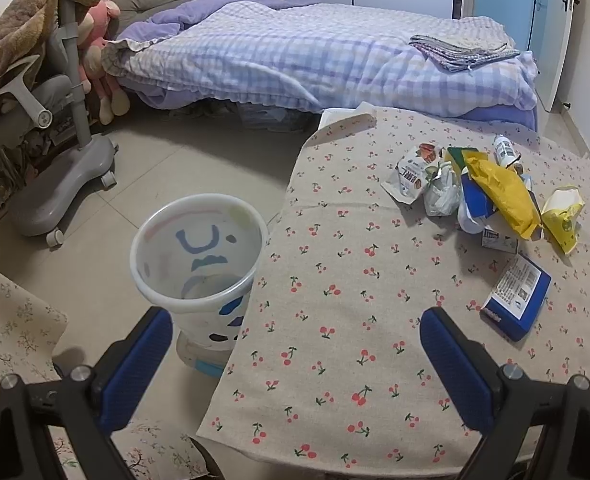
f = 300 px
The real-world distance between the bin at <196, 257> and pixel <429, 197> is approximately 37.9 centimeters.
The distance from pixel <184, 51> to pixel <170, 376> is 103.7 centimeters.
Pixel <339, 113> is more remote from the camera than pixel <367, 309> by 28.6 centimeters.
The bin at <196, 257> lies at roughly 49.0 centimeters from the camera.
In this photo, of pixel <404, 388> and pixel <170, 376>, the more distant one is pixel <170, 376>.
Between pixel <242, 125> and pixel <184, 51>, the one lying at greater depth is pixel <242, 125>.
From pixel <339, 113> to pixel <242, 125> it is 74.4 centimeters.
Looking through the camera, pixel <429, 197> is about 33.1 centimeters away.
